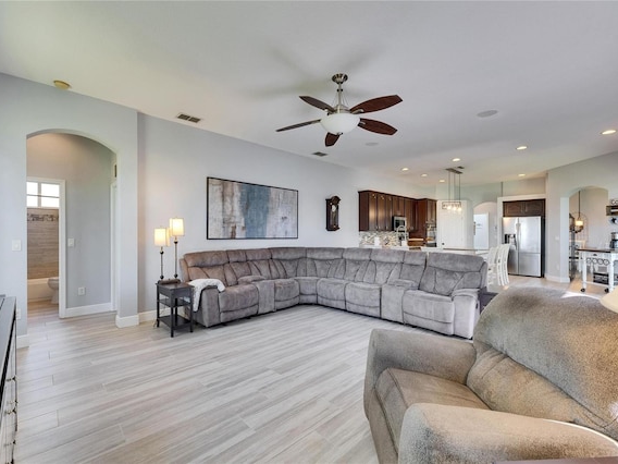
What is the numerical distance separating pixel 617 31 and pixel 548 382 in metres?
3.01

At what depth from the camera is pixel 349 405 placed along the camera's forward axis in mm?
2311

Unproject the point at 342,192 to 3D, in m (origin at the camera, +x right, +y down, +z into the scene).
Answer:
(0.82, -1.00, 7.67)

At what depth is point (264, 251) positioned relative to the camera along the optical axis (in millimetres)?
5596

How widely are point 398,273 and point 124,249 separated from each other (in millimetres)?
4078

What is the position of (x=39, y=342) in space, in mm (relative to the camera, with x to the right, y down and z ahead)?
(-3113, 1274, 3407)

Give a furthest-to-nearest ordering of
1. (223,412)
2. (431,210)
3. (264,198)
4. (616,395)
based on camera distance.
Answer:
(431,210), (264,198), (223,412), (616,395)

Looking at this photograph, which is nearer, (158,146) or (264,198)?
(158,146)

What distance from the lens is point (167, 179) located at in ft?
15.0

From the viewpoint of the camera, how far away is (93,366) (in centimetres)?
285

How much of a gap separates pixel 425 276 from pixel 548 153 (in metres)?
4.24

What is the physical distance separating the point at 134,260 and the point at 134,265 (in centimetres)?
6

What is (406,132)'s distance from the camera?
504 centimetres

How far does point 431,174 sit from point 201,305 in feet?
24.1

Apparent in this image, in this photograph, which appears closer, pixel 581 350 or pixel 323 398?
pixel 581 350

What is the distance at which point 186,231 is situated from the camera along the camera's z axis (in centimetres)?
478

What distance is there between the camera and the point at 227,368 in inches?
113

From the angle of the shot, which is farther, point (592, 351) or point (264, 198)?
point (264, 198)

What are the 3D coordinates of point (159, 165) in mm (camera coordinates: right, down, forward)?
(-2257, -1006, 4500)

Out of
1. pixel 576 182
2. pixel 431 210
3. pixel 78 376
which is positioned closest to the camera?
pixel 78 376

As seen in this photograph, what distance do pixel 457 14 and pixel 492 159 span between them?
17.8ft

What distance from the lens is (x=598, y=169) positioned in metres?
7.01

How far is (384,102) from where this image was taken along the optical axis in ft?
9.62
